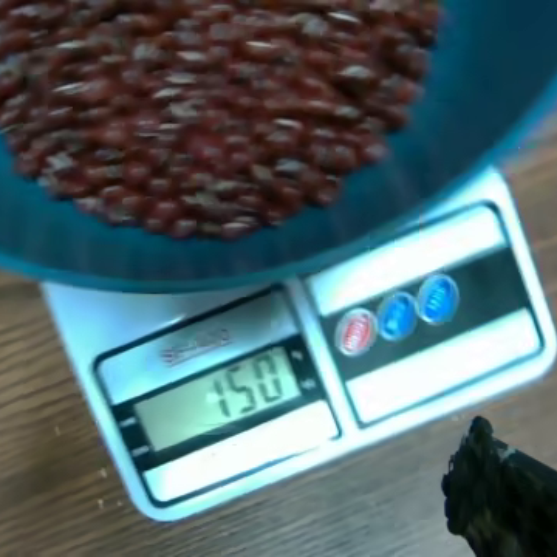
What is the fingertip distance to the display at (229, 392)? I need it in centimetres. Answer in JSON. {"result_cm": 7.0}
